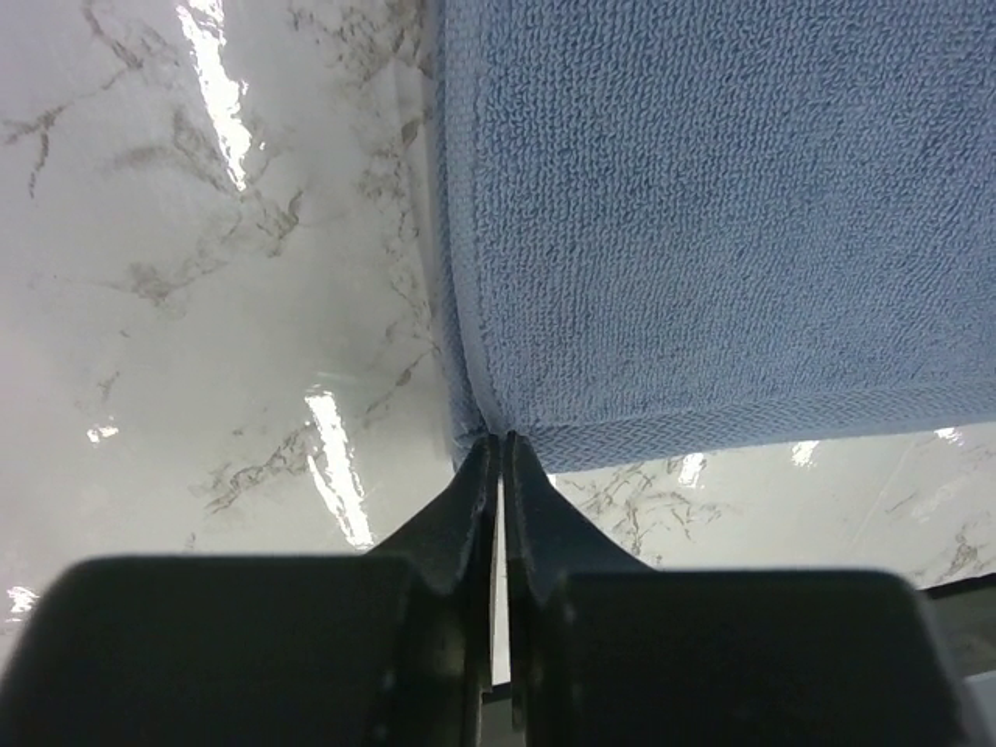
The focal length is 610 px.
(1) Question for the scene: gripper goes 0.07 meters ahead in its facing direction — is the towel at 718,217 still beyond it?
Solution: No.
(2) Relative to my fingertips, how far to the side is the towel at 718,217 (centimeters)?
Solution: Right: 4.7 centimeters.
